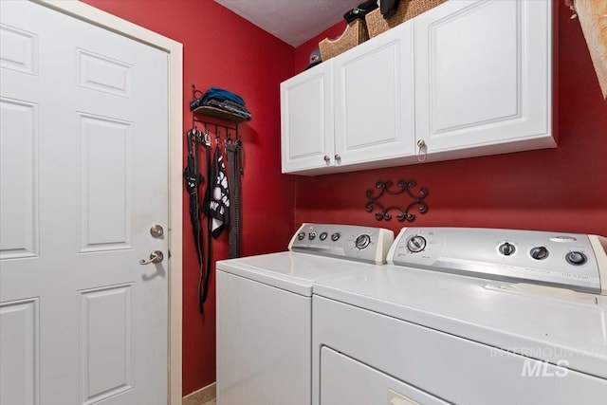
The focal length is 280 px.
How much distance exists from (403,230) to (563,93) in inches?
34.5

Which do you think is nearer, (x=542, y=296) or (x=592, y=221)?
(x=542, y=296)

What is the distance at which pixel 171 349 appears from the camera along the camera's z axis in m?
1.60

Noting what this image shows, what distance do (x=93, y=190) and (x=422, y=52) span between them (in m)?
1.64

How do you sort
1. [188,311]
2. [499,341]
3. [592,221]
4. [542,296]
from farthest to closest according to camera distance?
1. [188,311]
2. [592,221]
3. [542,296]
4. [499,341]

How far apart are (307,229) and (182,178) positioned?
0.84 m

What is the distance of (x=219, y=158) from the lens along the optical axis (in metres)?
1.77

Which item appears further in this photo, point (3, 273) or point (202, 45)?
point (202, 45)

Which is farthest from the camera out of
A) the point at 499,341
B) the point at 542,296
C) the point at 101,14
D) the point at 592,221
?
the point at 101,14

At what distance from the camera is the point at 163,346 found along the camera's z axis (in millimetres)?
1575

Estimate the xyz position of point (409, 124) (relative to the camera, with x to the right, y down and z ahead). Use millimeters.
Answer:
(485, -357, 1307)

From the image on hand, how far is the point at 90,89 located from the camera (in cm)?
135

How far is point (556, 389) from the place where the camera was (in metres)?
0.57

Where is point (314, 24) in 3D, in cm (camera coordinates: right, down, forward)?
(8, -128, 204)

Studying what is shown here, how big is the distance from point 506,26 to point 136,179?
175 cm

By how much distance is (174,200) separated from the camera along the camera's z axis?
1.61 metres

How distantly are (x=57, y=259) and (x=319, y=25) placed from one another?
2.10 metres

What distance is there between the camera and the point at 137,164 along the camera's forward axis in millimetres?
1483

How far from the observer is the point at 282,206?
2.22 m

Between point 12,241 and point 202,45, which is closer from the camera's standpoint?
point 12,241

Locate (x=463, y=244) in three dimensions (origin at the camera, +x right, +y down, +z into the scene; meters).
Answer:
(0.69, 0.18, 1.22)

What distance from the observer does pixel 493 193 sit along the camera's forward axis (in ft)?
4.47

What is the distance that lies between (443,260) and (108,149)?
165 cm
